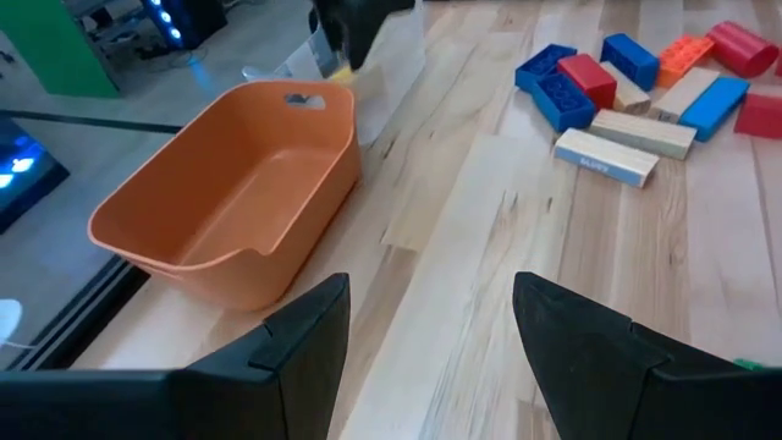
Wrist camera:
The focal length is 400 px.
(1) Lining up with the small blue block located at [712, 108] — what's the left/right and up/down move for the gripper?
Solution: Right: 25.7 cm, up: 3.4 cm
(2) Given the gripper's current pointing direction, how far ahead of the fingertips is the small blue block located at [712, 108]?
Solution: 24.7 cm
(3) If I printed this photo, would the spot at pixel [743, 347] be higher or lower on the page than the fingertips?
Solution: Lower
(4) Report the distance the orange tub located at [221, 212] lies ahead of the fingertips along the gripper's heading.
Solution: 26.2 cm
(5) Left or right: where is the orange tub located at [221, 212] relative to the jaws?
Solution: Left
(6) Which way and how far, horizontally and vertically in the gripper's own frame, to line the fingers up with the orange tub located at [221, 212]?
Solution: Left: 17.7 cm, down: 6.3 cm
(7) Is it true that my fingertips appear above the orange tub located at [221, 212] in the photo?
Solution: No
